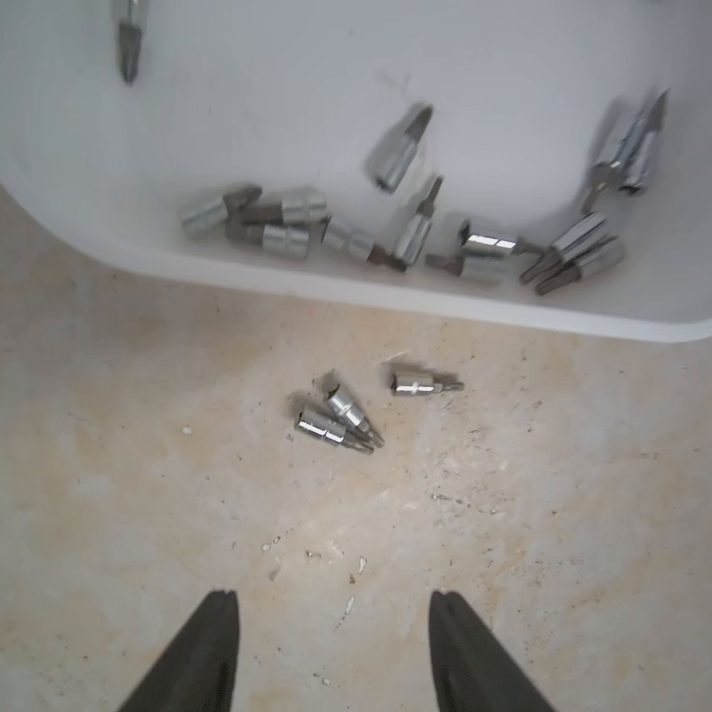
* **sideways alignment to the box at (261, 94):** Left 21 mm
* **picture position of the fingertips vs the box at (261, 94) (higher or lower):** Lower
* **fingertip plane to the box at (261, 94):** 117 mm
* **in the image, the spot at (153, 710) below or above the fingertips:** Below
